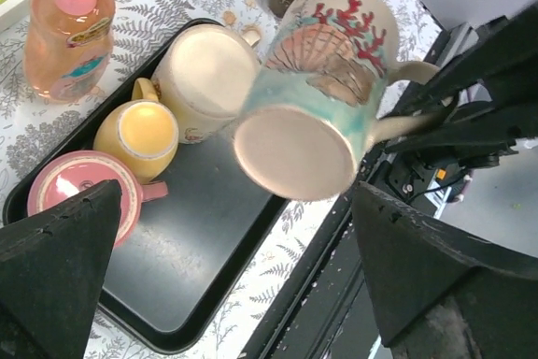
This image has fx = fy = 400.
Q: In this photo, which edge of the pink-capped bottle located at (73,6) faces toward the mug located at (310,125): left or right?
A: right
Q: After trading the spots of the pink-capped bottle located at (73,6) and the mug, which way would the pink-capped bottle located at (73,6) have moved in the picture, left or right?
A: right
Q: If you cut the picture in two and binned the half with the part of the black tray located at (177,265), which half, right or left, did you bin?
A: left
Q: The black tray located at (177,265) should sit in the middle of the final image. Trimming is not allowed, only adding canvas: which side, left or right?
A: left
